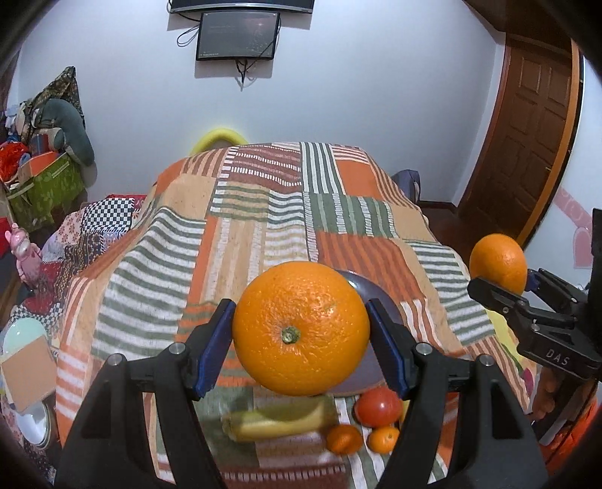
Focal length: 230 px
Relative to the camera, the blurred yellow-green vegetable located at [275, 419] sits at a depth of 6.5 in.
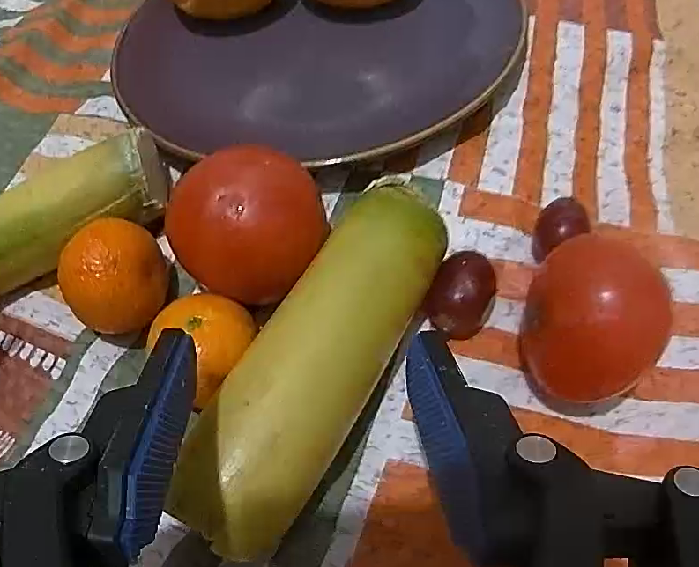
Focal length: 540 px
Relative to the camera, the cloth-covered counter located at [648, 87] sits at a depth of 8.1 in.
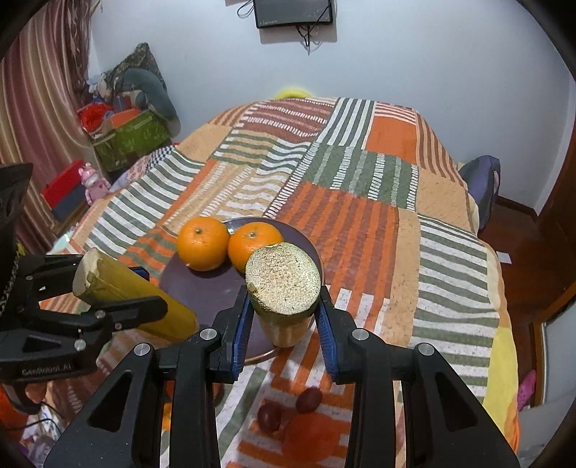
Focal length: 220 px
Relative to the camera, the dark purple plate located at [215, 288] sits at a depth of 9.8 in.
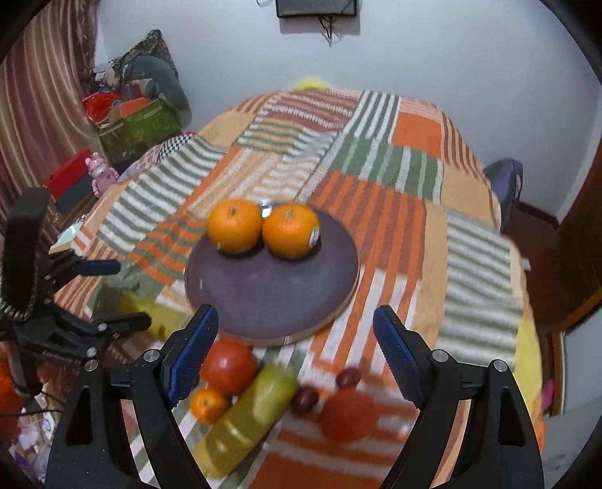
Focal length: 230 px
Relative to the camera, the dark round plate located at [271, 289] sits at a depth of 9.5 in.
